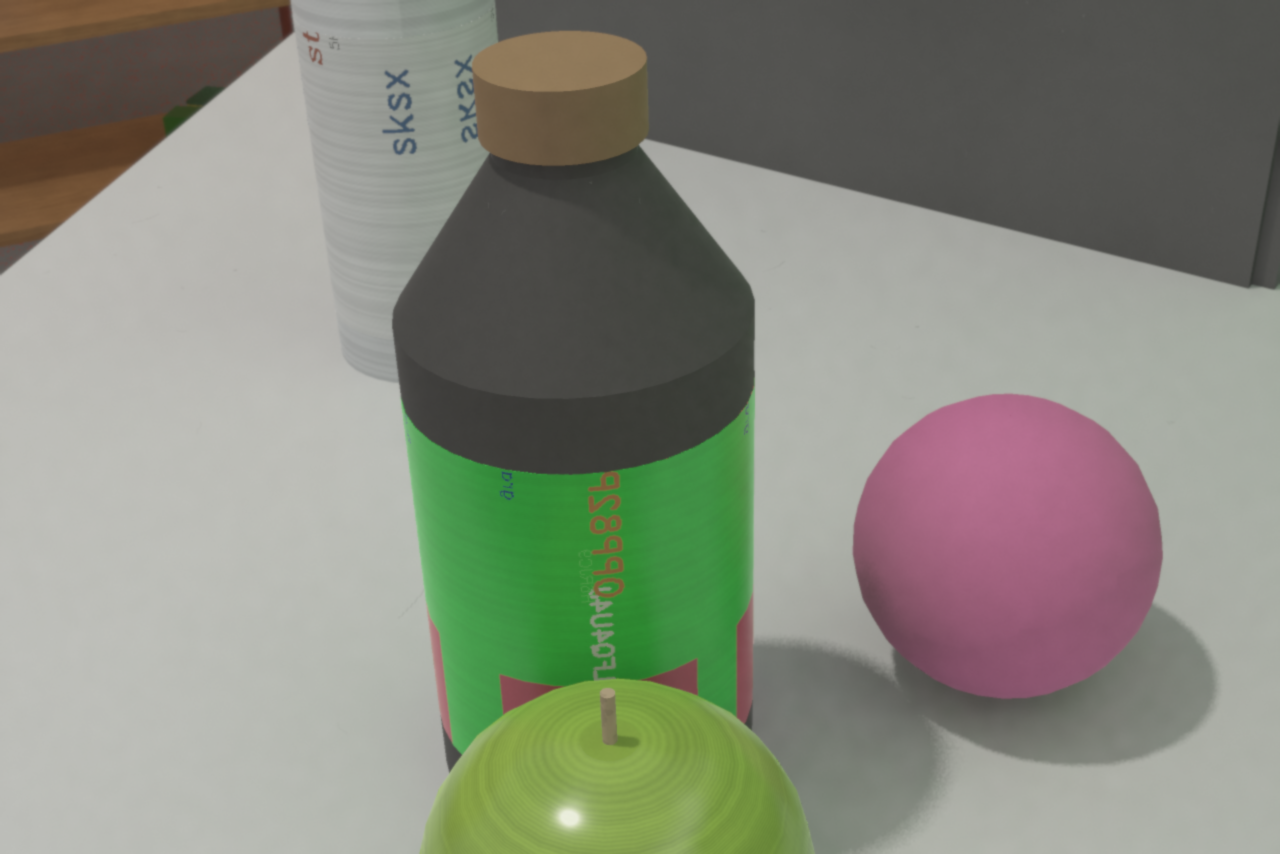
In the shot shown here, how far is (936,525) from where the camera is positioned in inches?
13.50

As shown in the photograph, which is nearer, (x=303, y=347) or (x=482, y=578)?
(x=482, y=578)

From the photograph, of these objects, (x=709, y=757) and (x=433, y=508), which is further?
(x=433, y=508)

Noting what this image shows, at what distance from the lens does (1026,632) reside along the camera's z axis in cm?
34.0

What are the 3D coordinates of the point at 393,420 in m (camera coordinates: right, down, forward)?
(-0.072, -0.002, 0.485)

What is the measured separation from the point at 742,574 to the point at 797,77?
319 mm

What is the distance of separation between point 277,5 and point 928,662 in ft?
6.352

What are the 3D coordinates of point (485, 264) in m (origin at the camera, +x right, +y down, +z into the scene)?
(-0.027, -0.028, 0.288)

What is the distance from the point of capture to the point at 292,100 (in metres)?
0.707

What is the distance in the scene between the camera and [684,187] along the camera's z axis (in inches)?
24.35

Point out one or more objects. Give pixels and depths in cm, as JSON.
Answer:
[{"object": "ball", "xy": [1007, 546], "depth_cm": 33.7}]

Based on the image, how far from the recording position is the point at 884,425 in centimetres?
47.5

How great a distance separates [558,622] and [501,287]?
65mm

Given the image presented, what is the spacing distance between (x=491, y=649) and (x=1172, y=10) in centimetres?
32.0

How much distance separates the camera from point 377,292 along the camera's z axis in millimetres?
488

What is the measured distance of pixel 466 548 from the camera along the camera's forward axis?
0.308 metres

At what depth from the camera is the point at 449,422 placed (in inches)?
11.59

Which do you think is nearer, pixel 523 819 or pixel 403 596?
pixel 523 819
